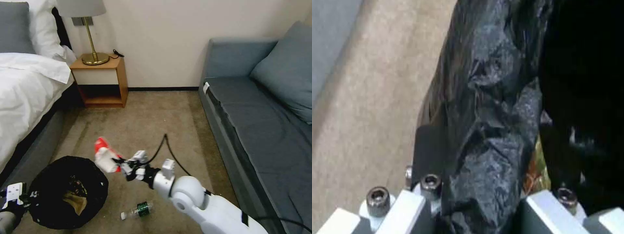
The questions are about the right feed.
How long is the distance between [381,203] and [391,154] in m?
0.370

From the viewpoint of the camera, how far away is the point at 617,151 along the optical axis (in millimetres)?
222

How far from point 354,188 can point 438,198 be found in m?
0.376

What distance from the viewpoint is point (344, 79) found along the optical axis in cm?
48.7

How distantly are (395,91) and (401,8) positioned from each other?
0.155m

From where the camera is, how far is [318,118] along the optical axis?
457 mm

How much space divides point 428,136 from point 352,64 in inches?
17.54

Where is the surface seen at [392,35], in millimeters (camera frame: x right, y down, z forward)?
(-155, -125, 529)

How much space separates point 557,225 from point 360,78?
18.79 inches

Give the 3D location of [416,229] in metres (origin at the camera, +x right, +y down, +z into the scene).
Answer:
(-0.016, 0.027, 0.082)

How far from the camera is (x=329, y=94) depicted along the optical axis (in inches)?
18.67

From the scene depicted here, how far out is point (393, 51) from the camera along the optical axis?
51.7 cm

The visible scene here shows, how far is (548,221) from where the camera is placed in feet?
0.275

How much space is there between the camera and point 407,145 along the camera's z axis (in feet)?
1.493

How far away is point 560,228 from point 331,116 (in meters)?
0.471

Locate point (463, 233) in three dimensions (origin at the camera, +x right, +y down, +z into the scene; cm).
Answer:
(-0.2, 2.8, 8.6)

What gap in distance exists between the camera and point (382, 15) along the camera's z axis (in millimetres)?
545

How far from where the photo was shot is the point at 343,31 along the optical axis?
49.1 centimetres
